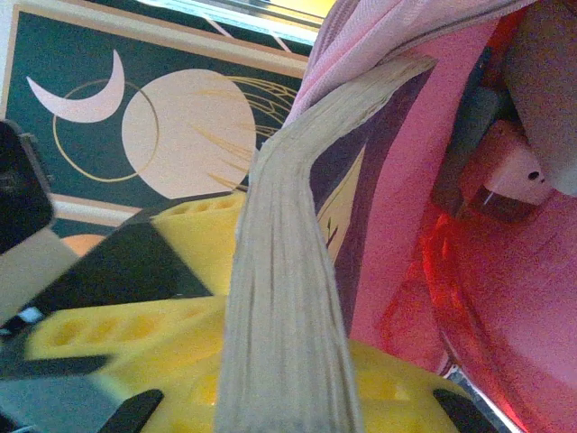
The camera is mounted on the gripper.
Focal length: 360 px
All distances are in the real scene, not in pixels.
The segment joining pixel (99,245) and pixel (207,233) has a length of 4.7 centimeters.
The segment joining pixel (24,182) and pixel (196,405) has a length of 12.0 centimeters.
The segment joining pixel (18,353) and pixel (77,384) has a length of 2.7 centimeters.
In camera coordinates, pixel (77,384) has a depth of 8.3 centimeters.
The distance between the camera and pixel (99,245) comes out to 15.4 centimeters.
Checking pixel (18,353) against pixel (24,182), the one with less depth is pixel (18,353).
